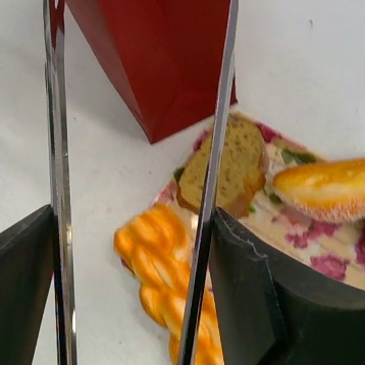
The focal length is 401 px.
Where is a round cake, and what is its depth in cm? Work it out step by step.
Location: (338, 186)
Endpoints: (338, 161), (342, 222)
Size in the image = sqrt((342 - 338)**2 + (222 - 161)**2) = 61 px
Physical size ~ 5.8 cm
Depth = focal length * physical size / size in the image = 401 * 5.8 / 61 = 38.1 cm
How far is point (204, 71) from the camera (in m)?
0.395
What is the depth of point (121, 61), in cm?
31.6
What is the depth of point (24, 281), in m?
0.110
